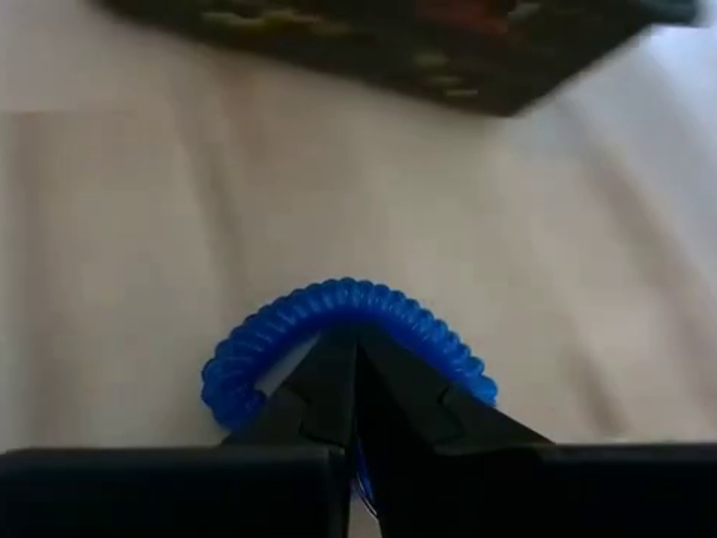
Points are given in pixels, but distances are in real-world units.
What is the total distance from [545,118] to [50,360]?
15.2 cm

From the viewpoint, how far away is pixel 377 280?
0.117 meters

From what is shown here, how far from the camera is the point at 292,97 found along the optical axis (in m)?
0.131

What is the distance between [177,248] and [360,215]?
0.149ft

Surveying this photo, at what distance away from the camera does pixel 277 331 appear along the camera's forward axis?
96 millimetres

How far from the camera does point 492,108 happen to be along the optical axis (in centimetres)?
14.9

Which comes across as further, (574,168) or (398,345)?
(574,168)

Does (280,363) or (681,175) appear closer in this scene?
(280,363)

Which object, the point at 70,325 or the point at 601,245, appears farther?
the point at 601,245

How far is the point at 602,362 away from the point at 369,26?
105 millimetres

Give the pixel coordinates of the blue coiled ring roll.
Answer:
(348,298)

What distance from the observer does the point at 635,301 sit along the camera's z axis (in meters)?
0.139

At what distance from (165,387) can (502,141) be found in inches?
4.56

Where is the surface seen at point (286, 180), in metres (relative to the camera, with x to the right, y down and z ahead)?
(-0.018, -0.022, 0.120)

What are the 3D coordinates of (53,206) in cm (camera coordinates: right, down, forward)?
(-6.6, -1.3, 9.9)

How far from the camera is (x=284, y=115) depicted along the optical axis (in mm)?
127

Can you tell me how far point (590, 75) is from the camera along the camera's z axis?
17.4 centimetres

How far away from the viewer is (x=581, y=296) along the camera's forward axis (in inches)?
5.29
